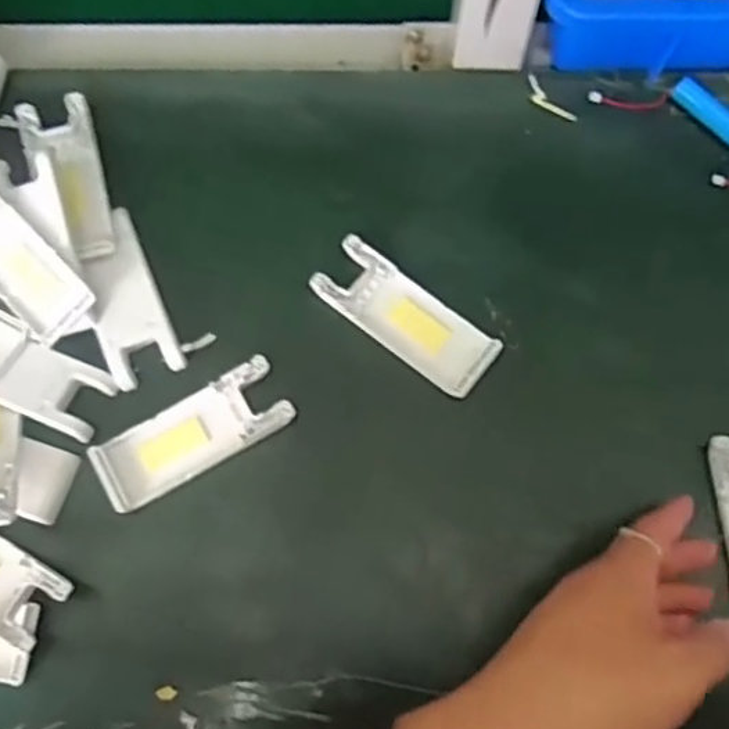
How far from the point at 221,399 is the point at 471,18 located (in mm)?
250

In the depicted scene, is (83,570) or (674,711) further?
(83,570)

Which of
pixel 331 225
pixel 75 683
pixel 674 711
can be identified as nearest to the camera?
pixel 674 711

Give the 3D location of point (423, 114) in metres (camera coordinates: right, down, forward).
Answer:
(0.035, -0.148, 0.486)

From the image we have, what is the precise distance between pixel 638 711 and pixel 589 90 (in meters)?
0.350

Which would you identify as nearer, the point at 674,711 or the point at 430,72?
the point at 674,711

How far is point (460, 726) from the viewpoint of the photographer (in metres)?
0.294

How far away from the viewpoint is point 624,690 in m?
0.304

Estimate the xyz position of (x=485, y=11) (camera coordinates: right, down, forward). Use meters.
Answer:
(0.065, -0.191, 0.445)

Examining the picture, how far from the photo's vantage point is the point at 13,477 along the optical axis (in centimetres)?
41.7

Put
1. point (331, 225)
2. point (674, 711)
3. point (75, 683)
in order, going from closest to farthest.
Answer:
point (674, 711)
point (75, 683)
point (331, 225)

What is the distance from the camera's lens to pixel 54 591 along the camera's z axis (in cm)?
40.4

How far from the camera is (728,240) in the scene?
502 millimetres

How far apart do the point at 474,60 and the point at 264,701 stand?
37.3 centimetres

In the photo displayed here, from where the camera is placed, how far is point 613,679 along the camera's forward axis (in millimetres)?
307

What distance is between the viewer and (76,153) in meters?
0.472

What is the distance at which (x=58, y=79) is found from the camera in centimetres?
50.4

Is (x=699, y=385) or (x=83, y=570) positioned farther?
(x=699, y=385)

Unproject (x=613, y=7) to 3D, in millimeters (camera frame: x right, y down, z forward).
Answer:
(132, -189, 436)

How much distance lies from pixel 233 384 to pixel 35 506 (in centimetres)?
12.0

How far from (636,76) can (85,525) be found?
1.344ft

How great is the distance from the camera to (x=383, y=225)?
0.478m

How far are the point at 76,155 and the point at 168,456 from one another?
0.183 meters
